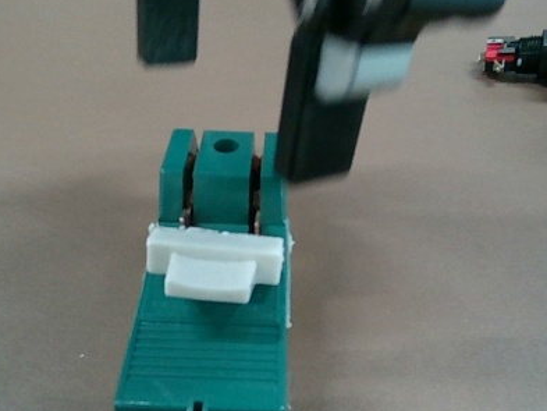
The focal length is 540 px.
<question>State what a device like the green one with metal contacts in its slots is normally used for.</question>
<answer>It is normally used to connect or disconnect an electrical circuit.</answer>
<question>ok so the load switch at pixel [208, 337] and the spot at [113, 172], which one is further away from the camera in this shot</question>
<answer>The spot at [113, 172] is the farther one.</answer>
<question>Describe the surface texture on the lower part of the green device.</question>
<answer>It has a series of raised parallel ridges running across it.</answer>
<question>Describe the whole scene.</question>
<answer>A green electrical device with a white crosspiece sits on a plain brownish surface, with blurry black gripper fingers above it. A small red and black component with metal parts is partly visible at the upper right edge.</answer>
